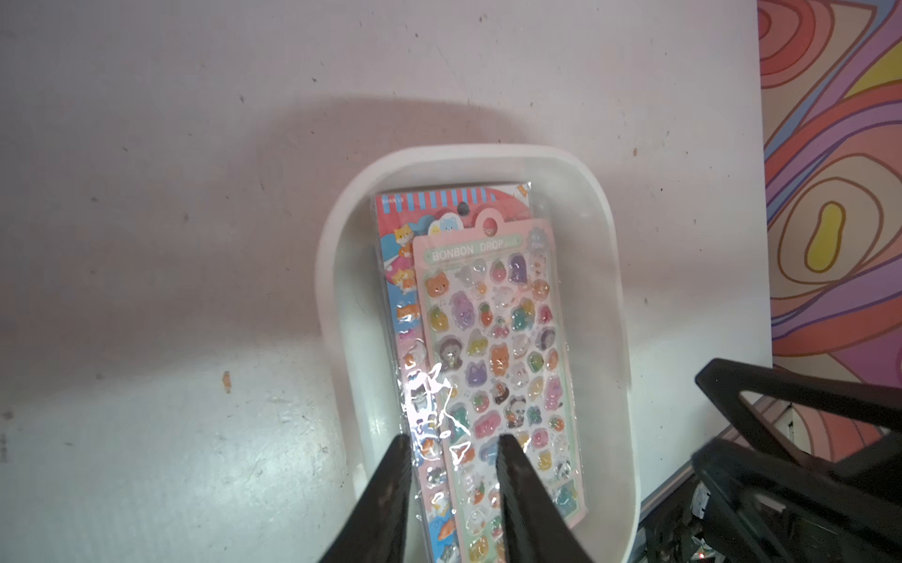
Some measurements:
How far forward along the approach axis does the top sheet seen at (492, 341) sit relative to the gripper's fingertips, in inches? Format: JSON
Answer:
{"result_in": 3.3}
The red-striped header seen at (439, 202): how far in front of the fingers, along the direction the hand points, in inches? Format: JSON
Answer:
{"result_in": 3.7}
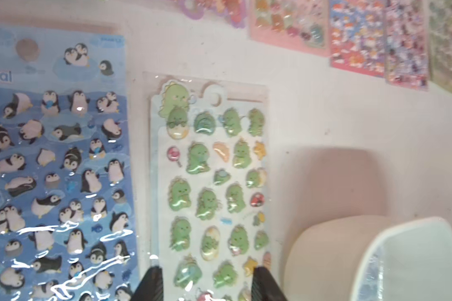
How far forward along the approach axis does the green dinosaur sheet seen at (211, 184) sit relative to the gripper's fingertips, in inches? Format: JSON
Answer:
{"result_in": 3.7}
The box seen at (411, 271): how far in front of the fingers, along the direction the hand points, in inches? Format: JSON
Answer:
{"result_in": 4.3}
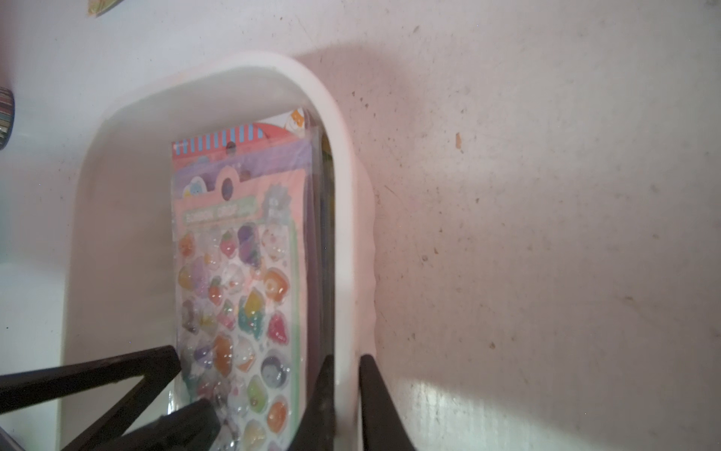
How far forward along the approach axis does the box seen at (117, 234) sit relative to the gripper's fingertips, in inches? Format: JSON
Answer:
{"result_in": 2.7}
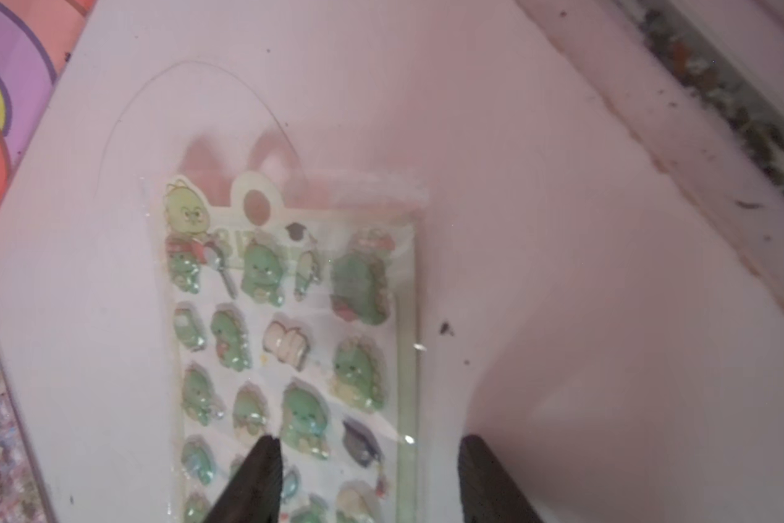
How far forward along the approach axis does the yellow-green sheet seen at (301, 342) sit relative to the gripper's fingertips, in inches? Format: JSON
Answer:
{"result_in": 1.4}
